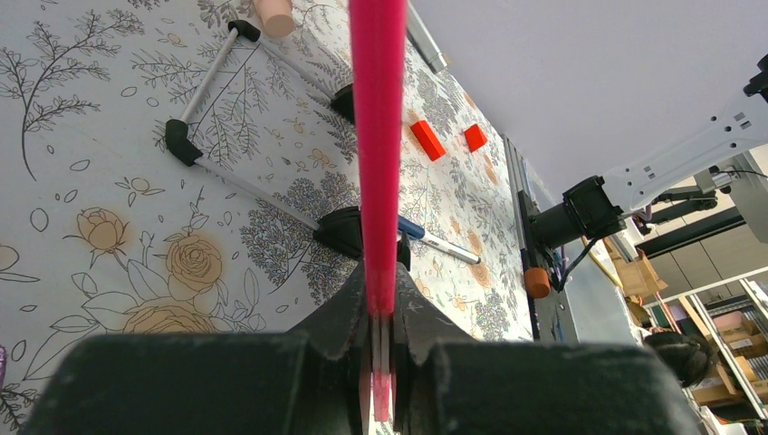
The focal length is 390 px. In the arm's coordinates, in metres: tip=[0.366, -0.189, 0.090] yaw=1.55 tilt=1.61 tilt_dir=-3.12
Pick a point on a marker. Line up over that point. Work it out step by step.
Marker: pixel (417, 233)
Where the gripper would land: (264, 340)
Gap right in the picture ≈ 0.114 m
Gap up in the picture ≈ 0.135 m
Picture right, in the arm's axes = (cos(yaw), sin(yaw)) = (cos(1.55), sin(1.55)) = (0.021, 1.000)
Picture up, in the arm's axes = (-sin(yaw), cos(yaw)) = (-1.000, 0.021)
Move = gap right · picture right + gap up · picture up = 0.114 · (0.021, 1.000) + 0.135 · (-1.000, 0.021) = (-0.133, 0.117) m
Target = tip + move = (0.366, -0.189) + (-0.133, 0.117) = (0.233, -0.072) m
Length of the move = √((-0.133)² + 0.117²) = 0.177 m
Lined up before the move (within 0.02 m)? 0.177 ≥ 0.02, so no
